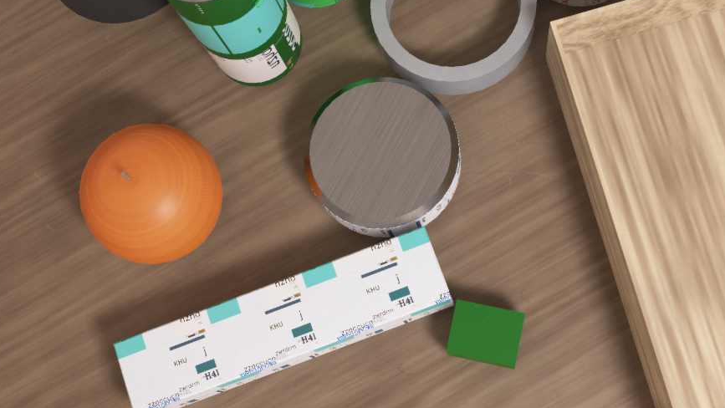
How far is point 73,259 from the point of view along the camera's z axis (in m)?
0.613

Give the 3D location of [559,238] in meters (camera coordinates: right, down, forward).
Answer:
(0.108, 0.019, 0.580)

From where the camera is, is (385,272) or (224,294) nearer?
(385,272)

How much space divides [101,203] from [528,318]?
23.6 centimetres

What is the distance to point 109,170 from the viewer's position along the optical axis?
54.7 centimetres

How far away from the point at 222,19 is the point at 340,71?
0.114 metres

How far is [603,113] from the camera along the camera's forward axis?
1.930 ft

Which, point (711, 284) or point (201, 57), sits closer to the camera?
point (711, 284)

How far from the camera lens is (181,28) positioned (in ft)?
2.083

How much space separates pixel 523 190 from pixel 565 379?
0.107 metres

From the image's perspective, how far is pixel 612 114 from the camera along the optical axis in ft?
1.927

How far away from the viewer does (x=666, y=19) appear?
584mm

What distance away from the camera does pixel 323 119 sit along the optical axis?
57.4 cm

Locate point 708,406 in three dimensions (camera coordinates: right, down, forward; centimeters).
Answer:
(18.1, 10.6, 54.9)

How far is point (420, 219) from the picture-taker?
1.853ft

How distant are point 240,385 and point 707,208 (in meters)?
0.273
